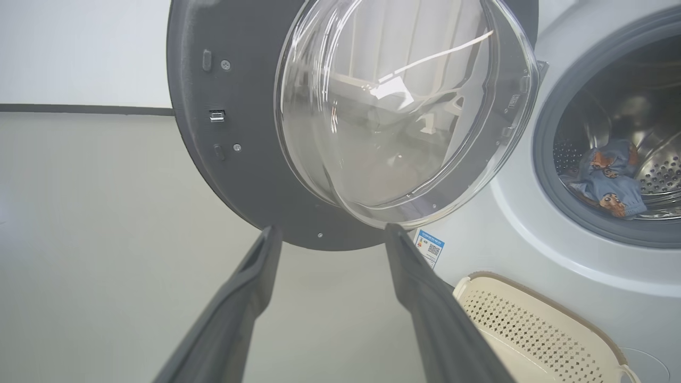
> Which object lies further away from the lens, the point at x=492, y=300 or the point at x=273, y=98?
The point at x=492, y=300.
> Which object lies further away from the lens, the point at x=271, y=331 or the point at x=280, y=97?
The point at x=271, y=331.
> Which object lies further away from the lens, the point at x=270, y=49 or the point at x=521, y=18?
The point at x=521, y=18.
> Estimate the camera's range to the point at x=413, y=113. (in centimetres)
Roughly 29.2 cm.
